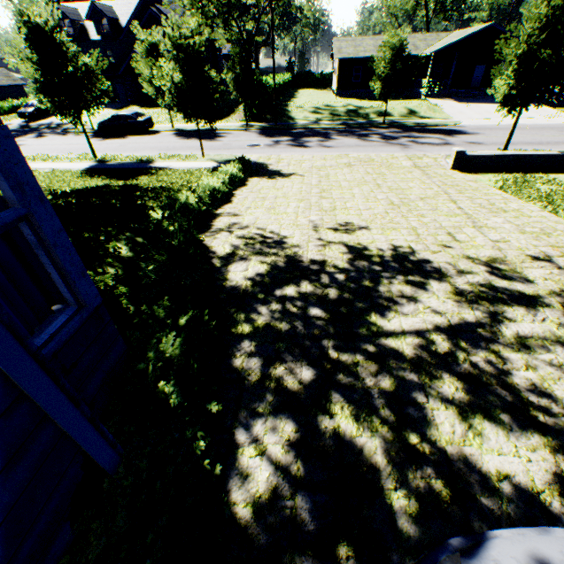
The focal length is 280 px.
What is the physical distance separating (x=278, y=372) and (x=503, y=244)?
602cm

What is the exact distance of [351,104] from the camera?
3202cm

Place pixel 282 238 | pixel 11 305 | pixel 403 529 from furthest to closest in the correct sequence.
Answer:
pixel 282 238
pixel 403 529
pixel 11 305

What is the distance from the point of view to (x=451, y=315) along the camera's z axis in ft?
15.2

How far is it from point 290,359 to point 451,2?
7856cm

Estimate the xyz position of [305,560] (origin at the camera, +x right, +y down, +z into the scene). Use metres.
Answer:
(0.20, 2.35, 2.39)

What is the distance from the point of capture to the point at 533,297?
492cm

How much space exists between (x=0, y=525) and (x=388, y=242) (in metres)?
6.90

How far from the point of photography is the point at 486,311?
469 cm

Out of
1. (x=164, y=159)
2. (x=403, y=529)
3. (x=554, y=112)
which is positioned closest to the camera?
(x=403, y=529)

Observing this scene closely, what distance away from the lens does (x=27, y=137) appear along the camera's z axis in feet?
83.8

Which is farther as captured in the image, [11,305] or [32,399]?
[11,305]

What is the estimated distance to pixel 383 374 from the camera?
149 inches

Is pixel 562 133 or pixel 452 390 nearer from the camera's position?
pixel 452 390

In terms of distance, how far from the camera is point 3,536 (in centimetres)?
152

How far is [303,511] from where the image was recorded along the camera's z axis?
2656 millimetres

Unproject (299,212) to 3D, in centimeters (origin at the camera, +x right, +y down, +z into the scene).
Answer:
(55, -216, 876)

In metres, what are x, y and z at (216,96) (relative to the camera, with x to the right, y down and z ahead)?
(-3.64, -10.29, 15.79)

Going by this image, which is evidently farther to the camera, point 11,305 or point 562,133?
point 562,133

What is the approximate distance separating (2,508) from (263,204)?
8.98 metres

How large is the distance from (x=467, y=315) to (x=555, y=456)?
2.11 meters

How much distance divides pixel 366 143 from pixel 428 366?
19.0m

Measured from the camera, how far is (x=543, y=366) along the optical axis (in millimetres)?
3811
